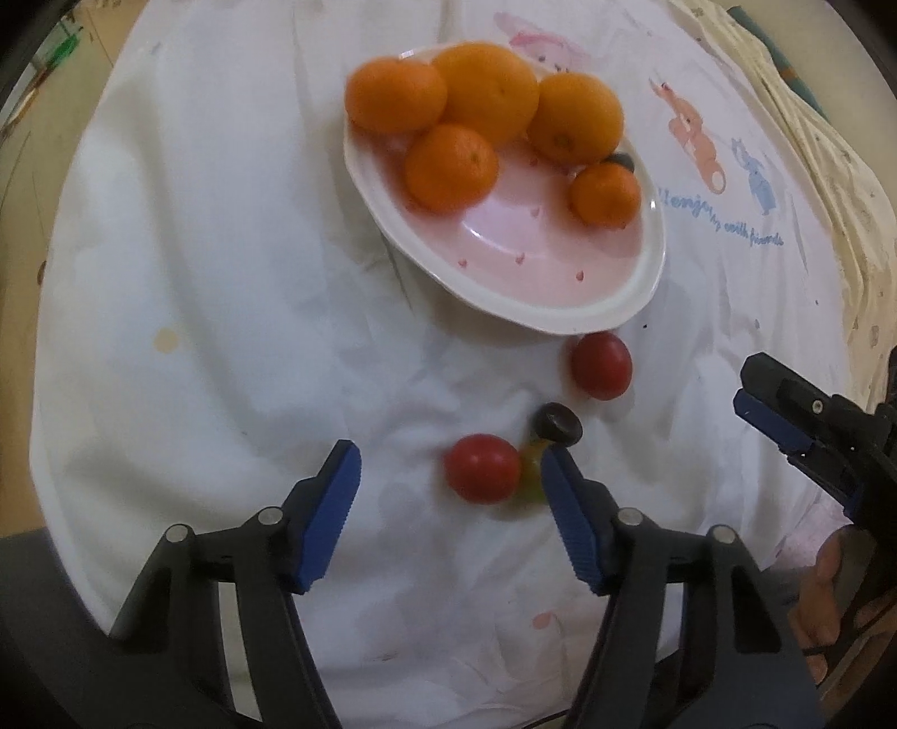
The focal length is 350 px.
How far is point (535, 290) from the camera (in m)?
0.17
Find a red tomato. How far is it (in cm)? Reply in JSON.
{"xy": [481, 464], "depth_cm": 13.7}
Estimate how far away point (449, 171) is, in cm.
13.1
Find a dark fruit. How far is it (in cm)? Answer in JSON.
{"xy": [555, 424], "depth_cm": 15.7}
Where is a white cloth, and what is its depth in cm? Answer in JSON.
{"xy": [216, 236], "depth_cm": 11.2}
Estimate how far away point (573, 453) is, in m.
0.17
